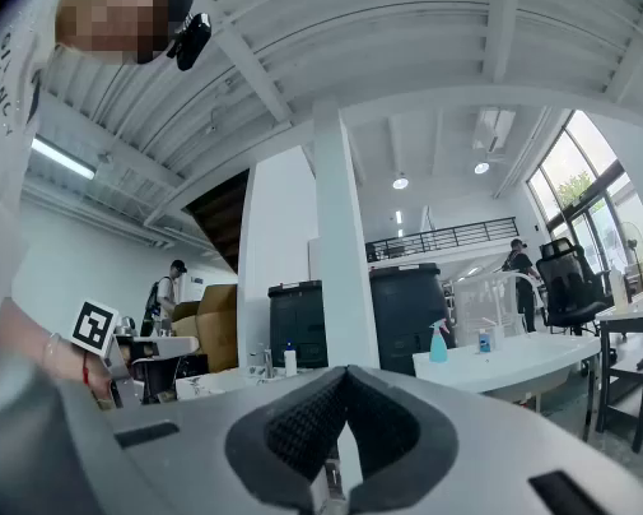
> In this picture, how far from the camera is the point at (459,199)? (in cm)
532.6 cm
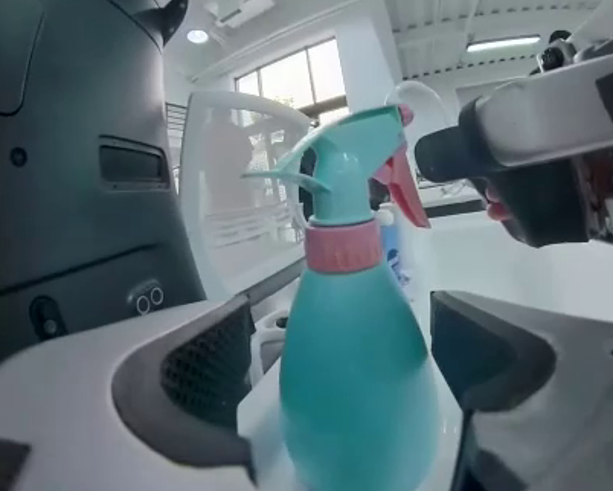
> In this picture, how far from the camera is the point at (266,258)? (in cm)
65.6 cm
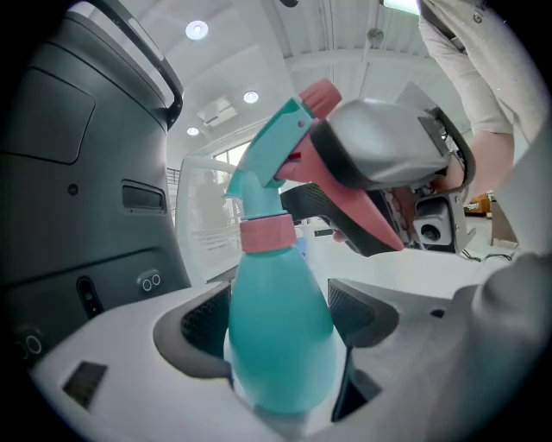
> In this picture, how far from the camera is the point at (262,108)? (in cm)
389.7 cm
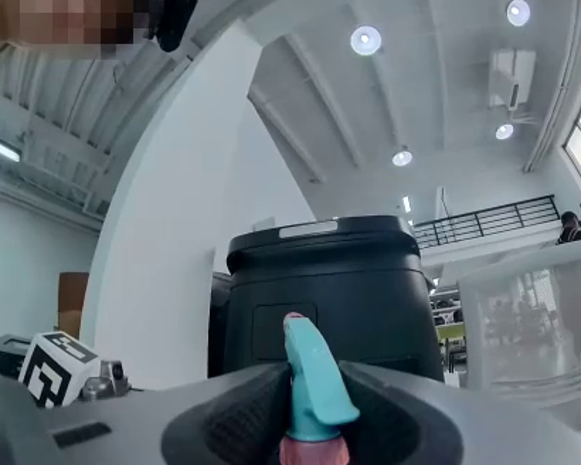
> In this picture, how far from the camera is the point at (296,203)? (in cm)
318.0 cm
